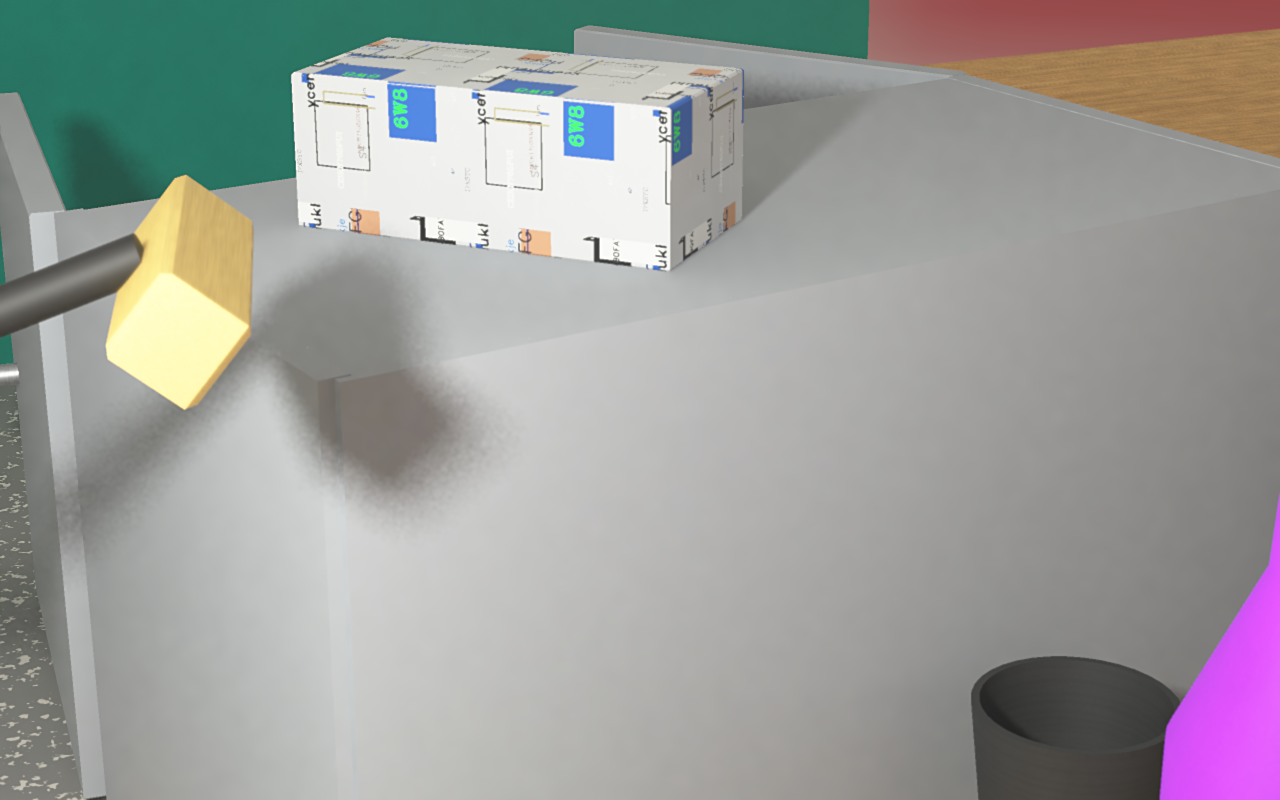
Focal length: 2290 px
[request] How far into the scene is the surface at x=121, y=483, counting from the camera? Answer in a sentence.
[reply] The distance from the camera to the surface at x=121, y=483 is 84.5 cm.
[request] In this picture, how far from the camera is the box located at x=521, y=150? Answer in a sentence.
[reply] The camera is separated from the box located at x=521, y=150 by 79.0 cm.
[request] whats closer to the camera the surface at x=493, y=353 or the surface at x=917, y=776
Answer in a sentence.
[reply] Comparing the surface at x=493, y=353 and the surface at x=917, y=776, the smaller distance from the camera belongs to the surface at x=493, y=353.
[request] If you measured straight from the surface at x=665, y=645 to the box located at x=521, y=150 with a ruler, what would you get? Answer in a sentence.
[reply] As the crow flies, the surface at x=665, y=645 to the box located at x=521, y=150 is 17.7 cm.
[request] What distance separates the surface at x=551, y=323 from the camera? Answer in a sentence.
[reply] The range from the camera to the surface at x=551, y=323 is 73.1 cm.
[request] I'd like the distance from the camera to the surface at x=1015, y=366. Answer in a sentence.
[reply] Looking through the camera, the surface at x=1015, y=366 is about 83.4 cm away.
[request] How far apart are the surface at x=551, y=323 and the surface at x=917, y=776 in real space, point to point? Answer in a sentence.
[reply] The direct distance between the surface at x=551, y=323 and the surface at x=917, y=776 works out to 25.4 cm.
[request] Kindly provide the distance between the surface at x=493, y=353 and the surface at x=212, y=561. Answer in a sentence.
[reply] The surface at x=493, y=353 and the surface at x=212, y=561 sit about 14.3 cm from each other.
